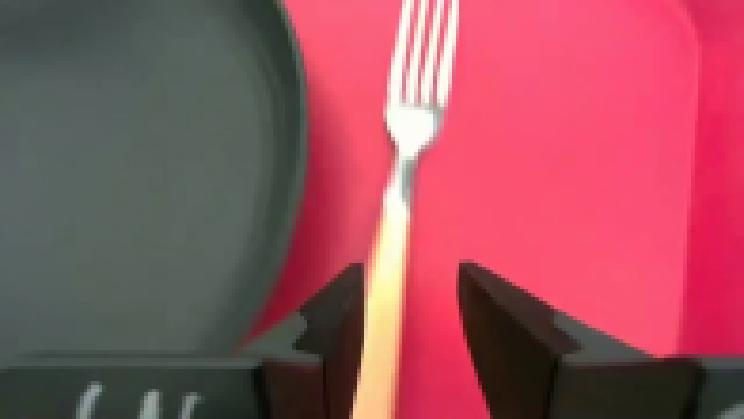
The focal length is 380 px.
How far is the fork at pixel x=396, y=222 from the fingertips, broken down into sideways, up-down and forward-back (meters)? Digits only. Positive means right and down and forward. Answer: [-0.002, -0.003, 0.033]
